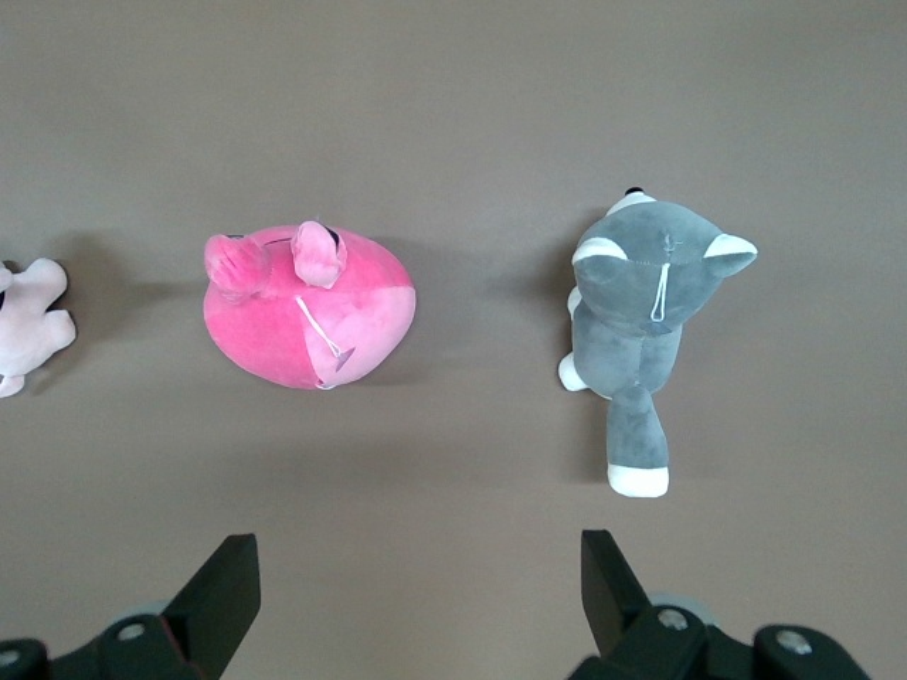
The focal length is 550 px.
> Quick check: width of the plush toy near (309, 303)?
Approximately 18.1 cm.
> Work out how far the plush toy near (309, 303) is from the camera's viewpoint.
Approximately 42.4 cm.
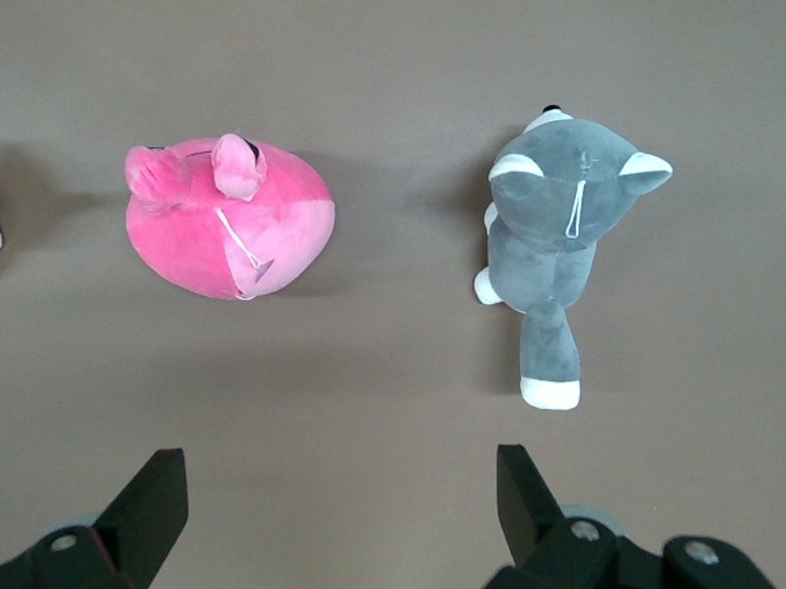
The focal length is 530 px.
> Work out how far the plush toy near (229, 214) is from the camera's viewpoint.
Approximately 41.4 cm.
